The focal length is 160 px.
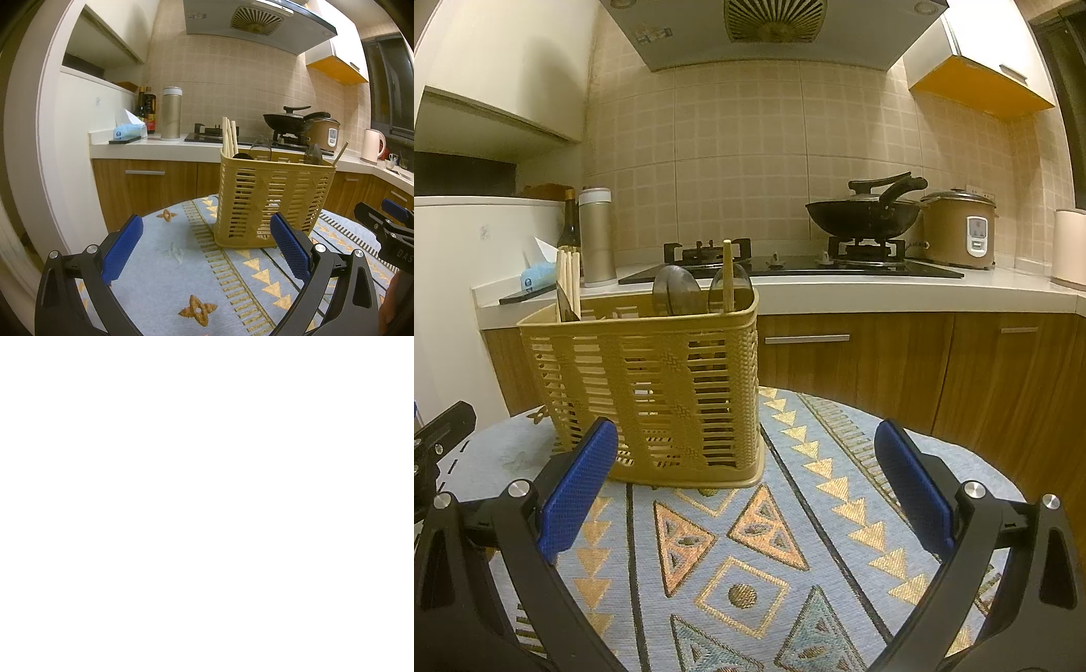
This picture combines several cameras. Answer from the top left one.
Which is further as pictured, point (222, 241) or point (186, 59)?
point (186, 59)

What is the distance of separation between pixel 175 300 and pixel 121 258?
12.4cm

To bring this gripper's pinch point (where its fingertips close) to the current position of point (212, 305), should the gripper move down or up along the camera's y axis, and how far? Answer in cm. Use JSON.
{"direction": "down", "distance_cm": 11.9}

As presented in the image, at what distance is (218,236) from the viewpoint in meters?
0.23

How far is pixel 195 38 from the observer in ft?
2.74

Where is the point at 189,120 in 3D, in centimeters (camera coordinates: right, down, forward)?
(-11.6, -33.9, 101.7)

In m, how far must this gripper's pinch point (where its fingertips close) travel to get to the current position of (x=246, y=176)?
0.08

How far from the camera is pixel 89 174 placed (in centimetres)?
46.0

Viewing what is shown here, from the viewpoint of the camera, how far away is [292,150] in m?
0.59

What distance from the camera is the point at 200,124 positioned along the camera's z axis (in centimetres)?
77.9

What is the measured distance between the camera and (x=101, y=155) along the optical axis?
46.3cm

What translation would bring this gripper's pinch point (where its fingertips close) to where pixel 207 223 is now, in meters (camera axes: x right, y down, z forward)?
(0.002, 0.064, 0.161)

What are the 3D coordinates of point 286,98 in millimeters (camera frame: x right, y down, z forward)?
(595, -550, 997)

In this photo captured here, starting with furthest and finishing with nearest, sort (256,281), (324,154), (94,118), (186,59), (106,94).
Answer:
(186,59) > (324,154) > (106,94) > (94,118) > (256,281)

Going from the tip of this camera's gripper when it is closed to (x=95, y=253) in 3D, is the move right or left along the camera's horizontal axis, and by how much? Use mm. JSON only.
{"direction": "left", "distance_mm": 54}

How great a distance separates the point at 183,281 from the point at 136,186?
1.375ft

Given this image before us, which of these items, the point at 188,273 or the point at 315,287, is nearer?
the point at 315,287

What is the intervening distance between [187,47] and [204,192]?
3.275 feet

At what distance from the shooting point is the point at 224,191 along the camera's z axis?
203mm

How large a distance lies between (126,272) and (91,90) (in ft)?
1.89

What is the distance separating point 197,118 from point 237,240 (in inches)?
36.32

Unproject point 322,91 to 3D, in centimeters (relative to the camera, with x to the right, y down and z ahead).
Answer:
(100.5, -69.1, 97.6)

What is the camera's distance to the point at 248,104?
1003 millimetres

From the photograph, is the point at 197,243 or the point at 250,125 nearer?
the point at 197,243

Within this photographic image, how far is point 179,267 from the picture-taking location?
0.19 metres

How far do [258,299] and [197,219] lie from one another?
19.3 centimetres

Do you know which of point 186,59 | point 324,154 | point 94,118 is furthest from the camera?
point 186,59
